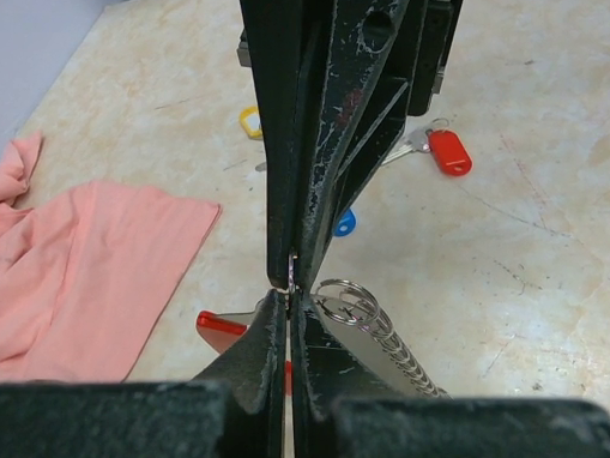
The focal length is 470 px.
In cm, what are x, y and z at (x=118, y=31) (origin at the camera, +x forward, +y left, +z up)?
(69.2, 27.9, 29.4)

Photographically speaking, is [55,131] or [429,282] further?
[55,131]

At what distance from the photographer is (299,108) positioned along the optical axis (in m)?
0.13

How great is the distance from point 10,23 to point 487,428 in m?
0.77

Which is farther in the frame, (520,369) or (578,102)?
(578,102)

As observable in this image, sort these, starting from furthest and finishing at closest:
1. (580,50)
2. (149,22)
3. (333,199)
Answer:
(149,22)
(580,50)
(333,199)

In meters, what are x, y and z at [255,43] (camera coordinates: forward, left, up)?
(0.123, 0.013, 0.048)

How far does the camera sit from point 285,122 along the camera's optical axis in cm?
13.0

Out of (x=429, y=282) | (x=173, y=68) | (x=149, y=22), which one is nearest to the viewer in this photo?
(x=429, y=282)

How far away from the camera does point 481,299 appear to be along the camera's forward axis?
28.7 cm

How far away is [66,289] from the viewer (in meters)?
0.40

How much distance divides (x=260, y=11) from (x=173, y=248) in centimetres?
30.2

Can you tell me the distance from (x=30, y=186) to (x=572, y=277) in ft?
1.79

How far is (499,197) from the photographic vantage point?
1.063 feet

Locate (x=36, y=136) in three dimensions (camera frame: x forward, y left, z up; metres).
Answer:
(0.580, 0.340, 0.118)

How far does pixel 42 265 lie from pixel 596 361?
0.43m

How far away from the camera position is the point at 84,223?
44.2 cm

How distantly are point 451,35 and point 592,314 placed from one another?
192 millimetres

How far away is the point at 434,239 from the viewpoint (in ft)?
1.05

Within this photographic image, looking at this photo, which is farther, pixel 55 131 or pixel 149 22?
pixel 149 22

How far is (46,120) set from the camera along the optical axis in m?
0.61

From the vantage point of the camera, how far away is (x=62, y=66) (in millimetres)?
689

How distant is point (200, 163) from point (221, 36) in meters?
0.21
